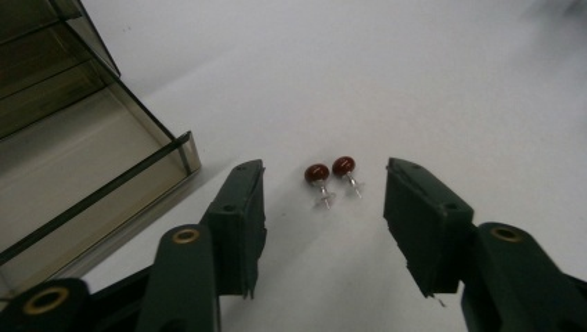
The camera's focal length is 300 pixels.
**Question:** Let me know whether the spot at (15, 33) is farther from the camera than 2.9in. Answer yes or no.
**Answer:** Yes

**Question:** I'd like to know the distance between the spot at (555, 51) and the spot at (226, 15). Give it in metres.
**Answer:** 0.230m

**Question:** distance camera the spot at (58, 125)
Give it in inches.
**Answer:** 5.4in

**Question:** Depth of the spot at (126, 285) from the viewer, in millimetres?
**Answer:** 62mm

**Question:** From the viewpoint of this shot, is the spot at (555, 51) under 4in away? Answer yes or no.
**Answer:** No

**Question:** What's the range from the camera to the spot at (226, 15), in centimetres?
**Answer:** 18.7cm

